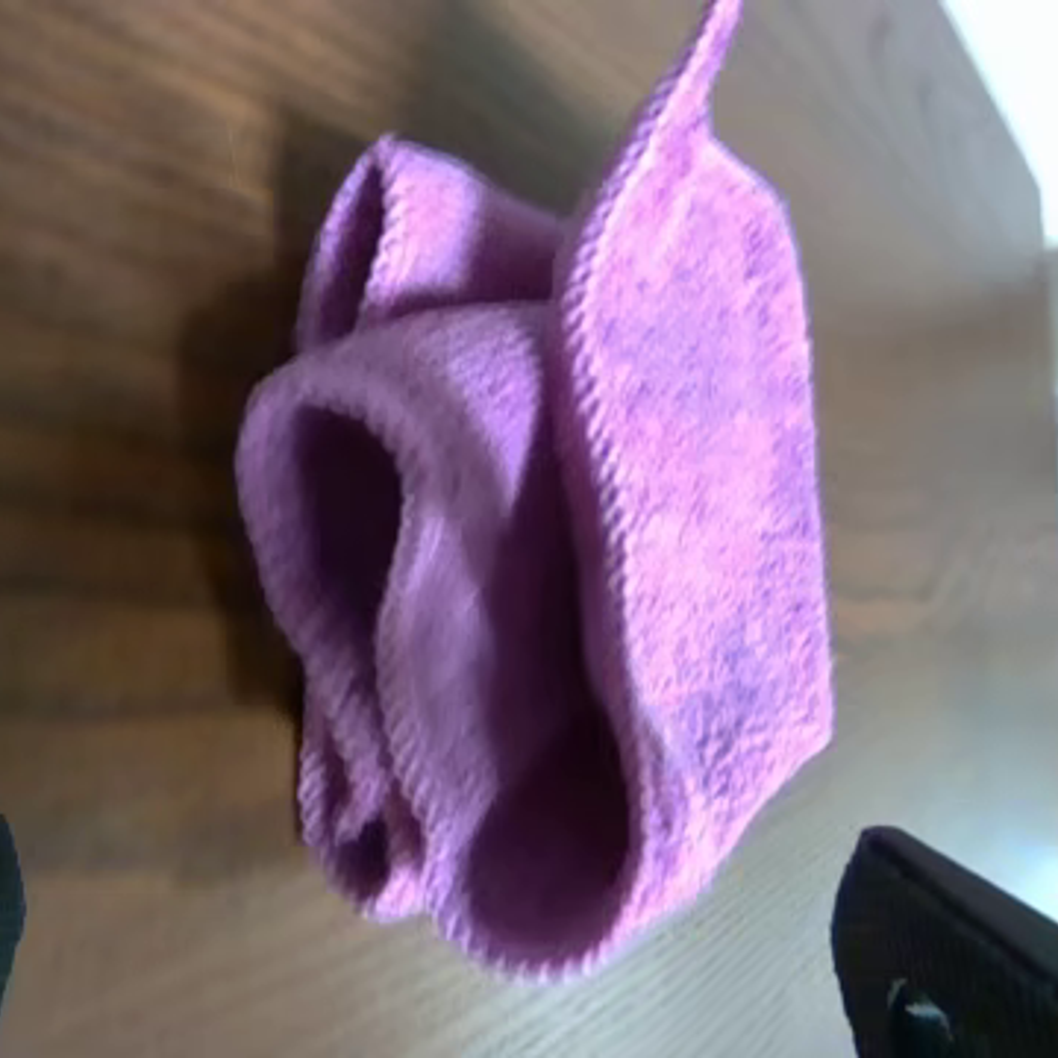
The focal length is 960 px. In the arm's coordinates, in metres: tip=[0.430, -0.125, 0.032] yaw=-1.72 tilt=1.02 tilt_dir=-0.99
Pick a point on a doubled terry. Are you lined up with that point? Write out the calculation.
Doubled terry: pixel (527, 498)
Spot straight below the gripper: (159, 822)
Error right in the image ~ 0.022 m
Error up in the image ~ 0.041 m
Image right, in the arm's axes = (cos(yaw), sin(yaw)) = (cos(-1.72), sin(-1.72)) = (-0.149, -0.989)
Image up, in the arm's axes = (-sin(yaw), cos(yaw)) = (0.989, -0.149)
Move = error right * image right + error up * image up = 0.022 * (-0.149, -0.989) + 0.041 * (0.989, -0.149) = (0.037, -0.028) m
Target = tip + move = (0.430, -0.125) + (0.037, -0.028) = (0.467, -0.153) m
Distance to move = sqrt(0.037**2 + (-0.028)**2) = 0.046 m
Lined up (within 0.02 m)? 0.046 >= 0.02, so no
